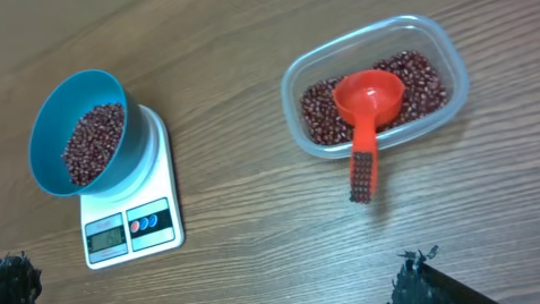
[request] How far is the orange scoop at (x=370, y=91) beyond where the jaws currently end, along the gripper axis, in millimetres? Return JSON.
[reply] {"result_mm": 283}
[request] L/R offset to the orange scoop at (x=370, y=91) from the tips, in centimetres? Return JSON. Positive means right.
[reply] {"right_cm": 14.8}
